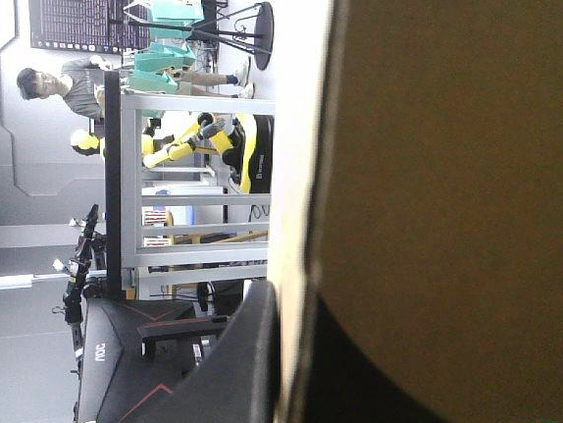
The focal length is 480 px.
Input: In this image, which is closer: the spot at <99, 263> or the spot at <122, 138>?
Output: Between the spot at <99, 263> and the spot at <122, 138>, the one more in the foreground is the spot at <122, 138>.
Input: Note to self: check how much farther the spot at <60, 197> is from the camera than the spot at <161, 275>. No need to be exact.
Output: The spot at <60, 197> is farther from the camera than the spot at <161, 275> by 2.6 meters.
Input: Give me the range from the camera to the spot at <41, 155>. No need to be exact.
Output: From the viewpoint of this photo, the spot at <41, 155> is 4.5 meters away.
